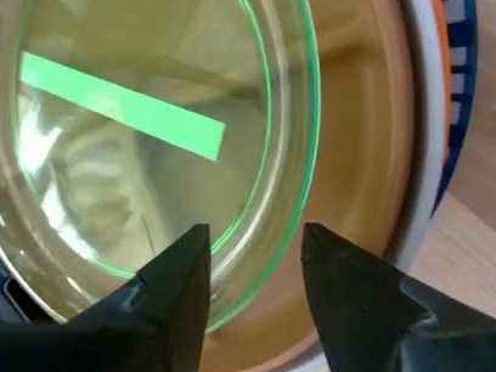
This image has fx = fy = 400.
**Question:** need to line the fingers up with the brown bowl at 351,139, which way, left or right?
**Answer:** Relative to the gripper, the brown bowl at 351,139 is on the right.

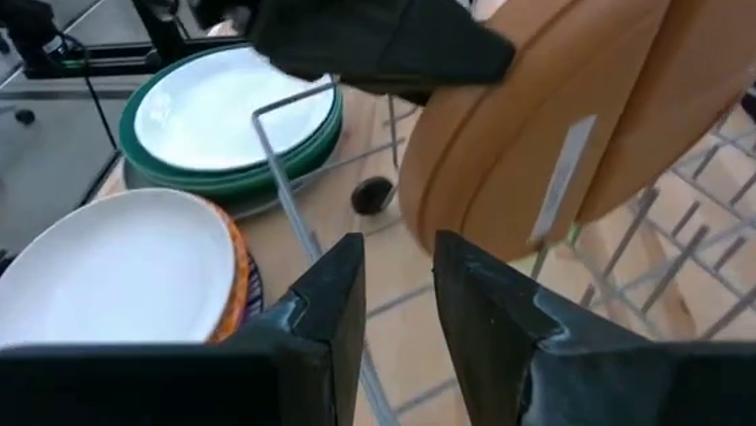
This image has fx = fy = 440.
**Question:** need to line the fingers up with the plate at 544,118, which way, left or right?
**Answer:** Relative to the gripper, the plate at 544,118 is on the right.

